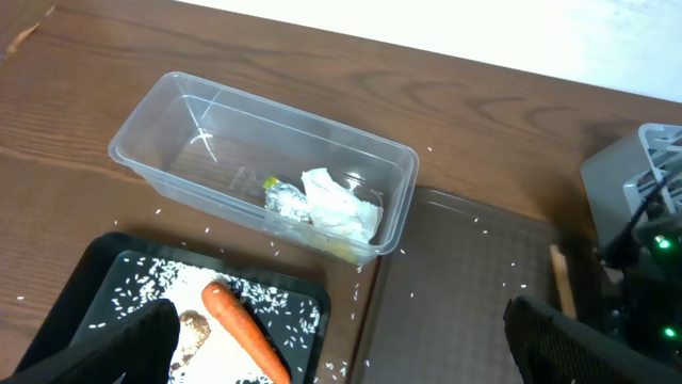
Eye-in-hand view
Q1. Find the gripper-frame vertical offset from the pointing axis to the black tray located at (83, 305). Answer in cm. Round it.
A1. Down 20cm.

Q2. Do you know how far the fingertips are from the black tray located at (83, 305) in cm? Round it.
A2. 40cm.

